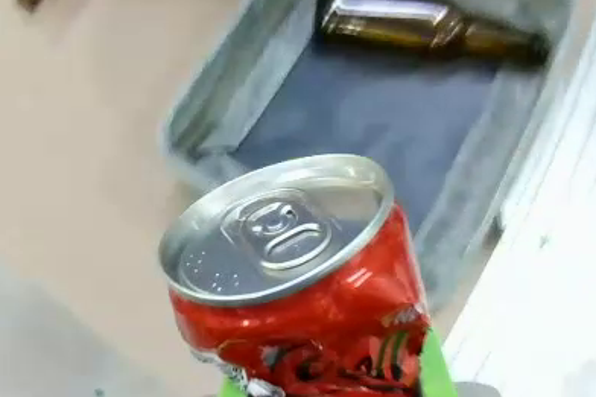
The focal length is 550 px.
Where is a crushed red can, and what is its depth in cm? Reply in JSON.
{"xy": [291, 266], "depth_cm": 10.9}
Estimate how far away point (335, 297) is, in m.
0.11
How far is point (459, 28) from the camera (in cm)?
39.6
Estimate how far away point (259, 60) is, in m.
0.45
